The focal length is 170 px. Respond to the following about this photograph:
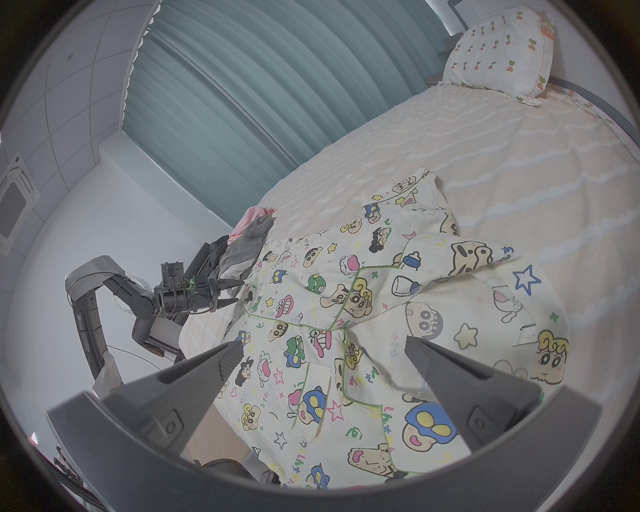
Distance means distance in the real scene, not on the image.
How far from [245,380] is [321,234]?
1.085 feet

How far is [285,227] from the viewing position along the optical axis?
1.973ft

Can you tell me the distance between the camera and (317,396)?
0.574 feet

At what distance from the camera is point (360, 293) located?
7.36 inches

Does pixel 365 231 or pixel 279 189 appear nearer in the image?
pixel 365 231

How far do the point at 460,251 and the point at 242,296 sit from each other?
1.728 feet

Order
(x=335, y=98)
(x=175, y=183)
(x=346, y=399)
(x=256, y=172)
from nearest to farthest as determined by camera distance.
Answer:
(x=346, y=399) → (x=335, y=98) → (x=256, y=172) → (x=175, y=183)

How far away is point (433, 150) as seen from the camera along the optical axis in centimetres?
29.8

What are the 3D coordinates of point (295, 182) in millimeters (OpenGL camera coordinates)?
(-147, 453, -998)

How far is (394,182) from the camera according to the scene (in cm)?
32.4

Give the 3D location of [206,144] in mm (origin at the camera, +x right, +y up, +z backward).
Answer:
(-1263, 1239, -1489)

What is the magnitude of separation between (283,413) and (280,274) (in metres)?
0.268

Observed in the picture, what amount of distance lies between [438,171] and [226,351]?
0.380m

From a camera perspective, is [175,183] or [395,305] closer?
[395,305]

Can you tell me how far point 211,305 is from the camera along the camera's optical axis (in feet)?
1.199

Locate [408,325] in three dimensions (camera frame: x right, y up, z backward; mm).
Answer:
(94, -73, -163)

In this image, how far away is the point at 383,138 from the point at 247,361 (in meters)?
0.774

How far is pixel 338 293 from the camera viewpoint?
0.250m

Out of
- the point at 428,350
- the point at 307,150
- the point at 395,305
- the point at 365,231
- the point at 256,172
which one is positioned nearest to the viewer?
the point at 428,350

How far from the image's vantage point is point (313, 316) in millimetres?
248

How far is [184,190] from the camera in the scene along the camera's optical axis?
81.88 inches

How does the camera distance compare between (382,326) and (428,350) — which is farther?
(382,326)

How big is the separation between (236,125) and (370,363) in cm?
197.2
